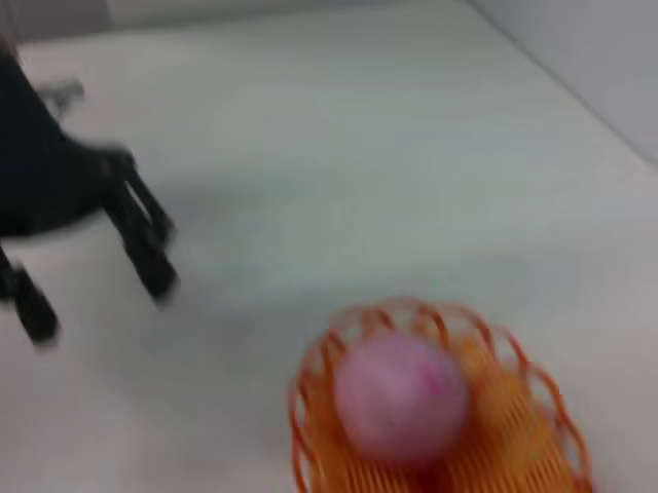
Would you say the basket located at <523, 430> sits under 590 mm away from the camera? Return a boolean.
True
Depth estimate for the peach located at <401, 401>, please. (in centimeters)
27.3 cm.
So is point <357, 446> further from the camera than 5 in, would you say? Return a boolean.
True
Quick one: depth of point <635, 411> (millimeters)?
334 mm.
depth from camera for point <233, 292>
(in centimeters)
39.7 cm.
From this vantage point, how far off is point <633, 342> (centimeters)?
36.8 cm.
